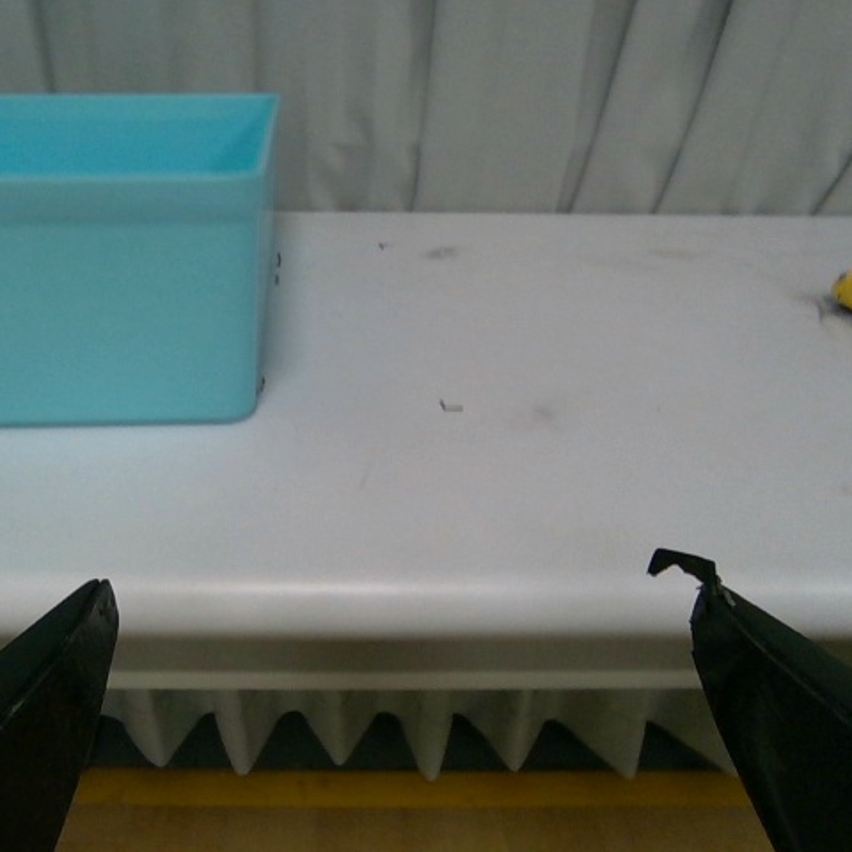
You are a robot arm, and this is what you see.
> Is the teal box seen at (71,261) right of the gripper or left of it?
left
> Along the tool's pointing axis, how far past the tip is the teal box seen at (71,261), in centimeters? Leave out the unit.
21.3
